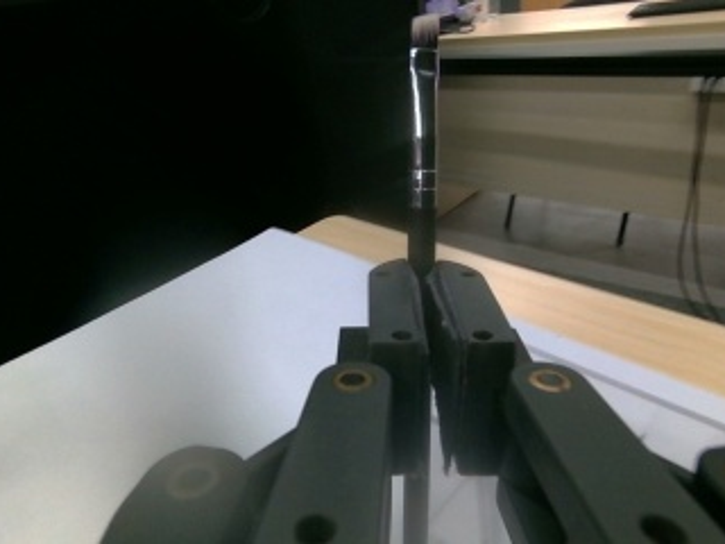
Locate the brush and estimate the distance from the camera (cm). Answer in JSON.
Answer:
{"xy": [420, 148], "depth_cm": 9.6}

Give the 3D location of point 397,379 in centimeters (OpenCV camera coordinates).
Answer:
(0.6, 1.7, 7.9)

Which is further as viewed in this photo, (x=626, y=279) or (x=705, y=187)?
(x=626, y=279)

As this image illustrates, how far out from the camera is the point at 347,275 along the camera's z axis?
50.4 centimetres

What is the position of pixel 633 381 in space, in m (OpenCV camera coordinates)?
(0.182, 0.074, 0.323)

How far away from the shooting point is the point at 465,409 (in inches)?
3.08

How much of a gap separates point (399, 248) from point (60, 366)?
363mm

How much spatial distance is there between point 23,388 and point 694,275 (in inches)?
69.07

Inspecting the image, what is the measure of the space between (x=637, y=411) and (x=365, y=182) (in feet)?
3.50

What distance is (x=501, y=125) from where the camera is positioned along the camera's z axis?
1.52 metres

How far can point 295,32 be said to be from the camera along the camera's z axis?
3.436 ft

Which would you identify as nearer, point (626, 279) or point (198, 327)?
point (198, 327)

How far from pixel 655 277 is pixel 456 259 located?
52.30 inches

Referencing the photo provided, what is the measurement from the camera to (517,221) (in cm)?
204.1

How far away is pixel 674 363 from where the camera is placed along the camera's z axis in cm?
35.9

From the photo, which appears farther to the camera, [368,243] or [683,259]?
[683,259]

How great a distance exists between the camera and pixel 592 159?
1.38 metres

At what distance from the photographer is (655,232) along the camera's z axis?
1.78 meters
